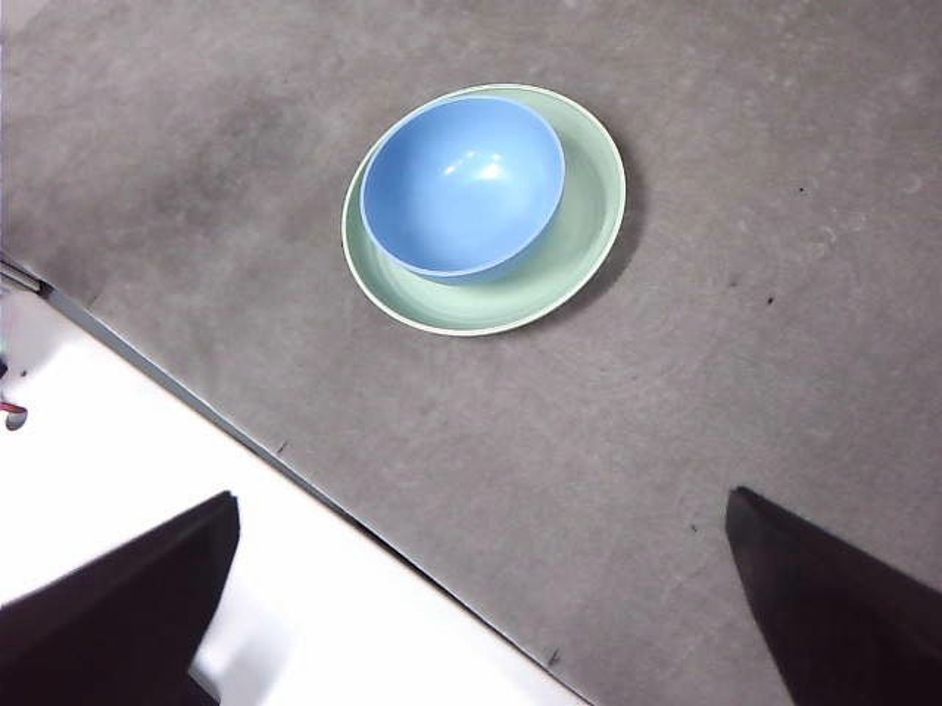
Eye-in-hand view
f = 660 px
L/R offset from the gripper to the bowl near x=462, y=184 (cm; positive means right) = -1.4
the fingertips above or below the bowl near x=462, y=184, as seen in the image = below
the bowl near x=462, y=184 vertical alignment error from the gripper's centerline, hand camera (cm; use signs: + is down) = -1.2
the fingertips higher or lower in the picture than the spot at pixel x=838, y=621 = higher
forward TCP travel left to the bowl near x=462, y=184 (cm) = 38.2
